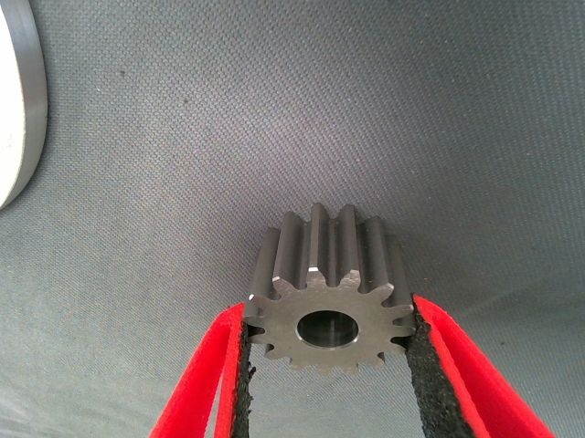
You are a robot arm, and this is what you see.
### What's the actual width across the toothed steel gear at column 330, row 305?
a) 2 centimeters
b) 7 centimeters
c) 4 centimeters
c

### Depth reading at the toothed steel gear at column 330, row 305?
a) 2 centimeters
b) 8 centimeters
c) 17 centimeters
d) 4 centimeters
b

